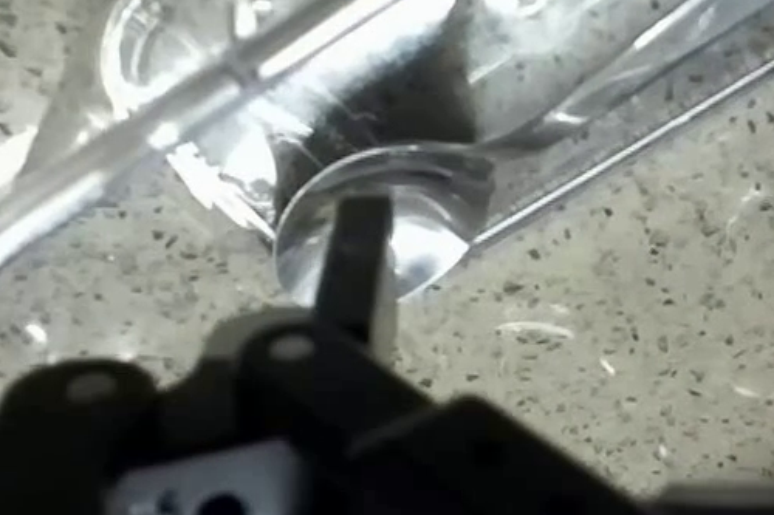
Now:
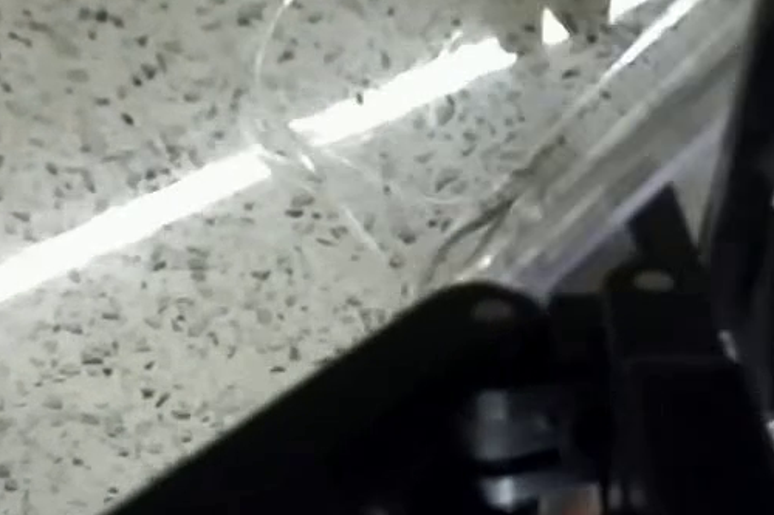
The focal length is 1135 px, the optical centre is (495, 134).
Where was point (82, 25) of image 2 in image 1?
out of view
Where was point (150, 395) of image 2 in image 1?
[156, 238]
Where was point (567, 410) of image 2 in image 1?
on the gripper
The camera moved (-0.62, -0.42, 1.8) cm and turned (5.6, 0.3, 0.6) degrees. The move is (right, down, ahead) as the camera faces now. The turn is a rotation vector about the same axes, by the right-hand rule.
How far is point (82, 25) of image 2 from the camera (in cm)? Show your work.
Same point in image 1: out of view, so can't triangulate
Estimated depth ≈ 17.7 cm
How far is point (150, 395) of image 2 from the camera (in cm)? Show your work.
Same point in image 1: (156, 238)
Lens distortion: small
With the camera's turn undone = (156, 238) rotated by (-5.6, -0.3, -0.6) degrees = (146, 355)
Shift in y = 355 − 395 = -40 px
Pixels from centre = 355 − 134 = 221 px
Depth = (focal length × move down − pixels from centre × move ahead) / shift = (1135 × (-0.42) − 221 × 1.8) / (-40) = (-476.7 − 397.8) / (-40) = -874.5 / (-40) = 21.9 cm
